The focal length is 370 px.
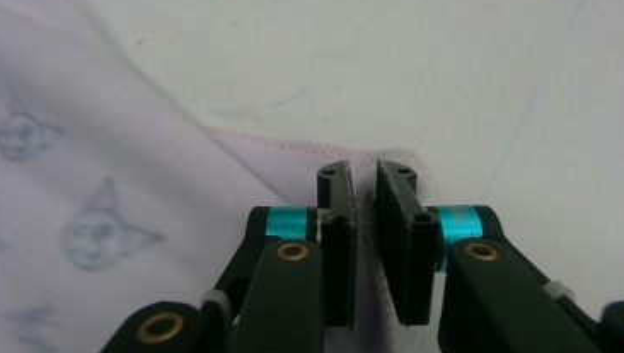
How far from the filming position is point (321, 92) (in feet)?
0.455

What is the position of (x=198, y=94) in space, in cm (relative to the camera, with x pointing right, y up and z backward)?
(-4.3, 3.1, -14.1)

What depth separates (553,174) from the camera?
117 millimetres

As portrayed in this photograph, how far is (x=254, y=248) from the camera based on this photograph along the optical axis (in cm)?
7.6

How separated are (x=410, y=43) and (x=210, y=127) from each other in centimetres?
8.6

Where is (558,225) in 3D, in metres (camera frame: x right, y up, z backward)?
(0.074, -0.015, -0.108)

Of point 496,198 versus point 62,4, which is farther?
point 62,4

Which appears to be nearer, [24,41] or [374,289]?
[374,289]

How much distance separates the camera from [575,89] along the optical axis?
0.133 metres

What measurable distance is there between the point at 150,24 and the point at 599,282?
0.189m

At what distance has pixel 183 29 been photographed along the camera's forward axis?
160 mm

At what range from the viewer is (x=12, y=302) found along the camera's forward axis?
0.348 feet

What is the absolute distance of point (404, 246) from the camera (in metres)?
0.075

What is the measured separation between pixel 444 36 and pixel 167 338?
0.480 ft

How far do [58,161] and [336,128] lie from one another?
8.7 cm

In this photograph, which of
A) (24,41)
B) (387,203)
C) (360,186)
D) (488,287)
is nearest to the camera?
(488,287)

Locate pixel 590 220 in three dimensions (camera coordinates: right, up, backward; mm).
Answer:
(85, -13, -108)

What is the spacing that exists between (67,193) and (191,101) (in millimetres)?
53

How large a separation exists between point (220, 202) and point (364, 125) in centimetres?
5.8

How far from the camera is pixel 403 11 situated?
0.522ft

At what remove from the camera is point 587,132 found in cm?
12.4

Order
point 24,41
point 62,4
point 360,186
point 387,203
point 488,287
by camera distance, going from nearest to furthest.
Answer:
point 488,287 → point 387,203 → point 360,186 → point 24,41 → point 62,4

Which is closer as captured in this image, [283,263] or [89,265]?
[283,263]
